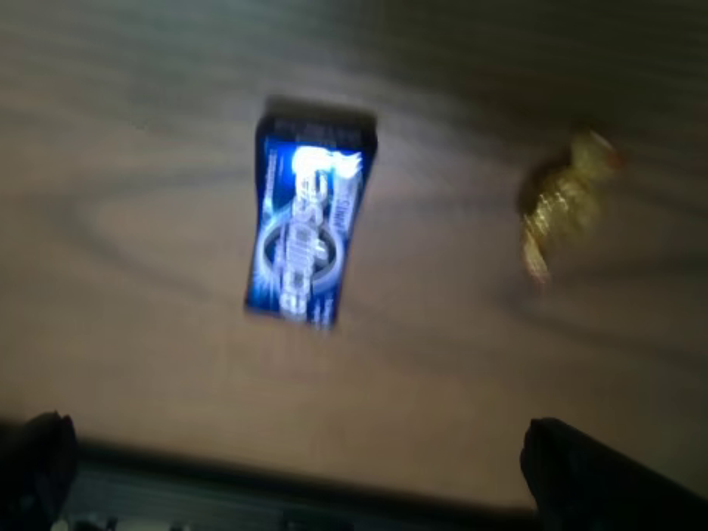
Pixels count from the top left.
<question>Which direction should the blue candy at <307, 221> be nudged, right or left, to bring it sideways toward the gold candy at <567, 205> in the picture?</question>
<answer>right</answer>
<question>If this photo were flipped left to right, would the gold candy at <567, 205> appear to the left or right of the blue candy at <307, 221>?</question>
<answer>left</answer>
